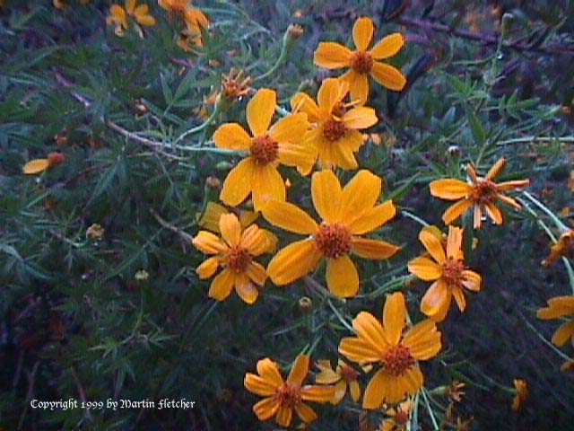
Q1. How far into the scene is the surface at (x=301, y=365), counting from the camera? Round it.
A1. 14 in

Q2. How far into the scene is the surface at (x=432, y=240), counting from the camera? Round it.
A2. 14 in

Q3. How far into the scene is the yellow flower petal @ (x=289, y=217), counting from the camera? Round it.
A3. 13 in

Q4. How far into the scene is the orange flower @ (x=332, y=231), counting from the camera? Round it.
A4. 13 in

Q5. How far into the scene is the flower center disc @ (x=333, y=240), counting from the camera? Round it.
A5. 13 in

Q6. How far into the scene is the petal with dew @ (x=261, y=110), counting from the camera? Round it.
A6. 14 in

